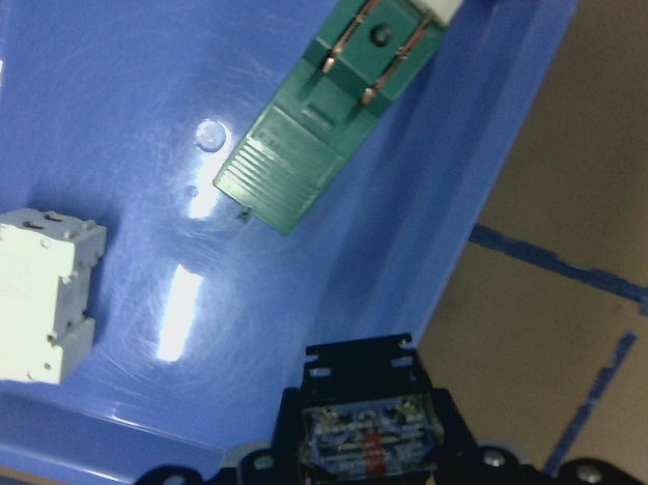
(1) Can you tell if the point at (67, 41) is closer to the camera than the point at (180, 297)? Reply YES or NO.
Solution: YES
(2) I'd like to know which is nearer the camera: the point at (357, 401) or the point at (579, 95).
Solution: The point at (357, 401)
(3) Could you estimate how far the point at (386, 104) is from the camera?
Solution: 7.7in
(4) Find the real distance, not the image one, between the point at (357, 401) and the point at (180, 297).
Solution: 5.9in
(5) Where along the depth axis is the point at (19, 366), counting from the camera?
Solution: 9.0in
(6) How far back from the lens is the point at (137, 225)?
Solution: 9.8in
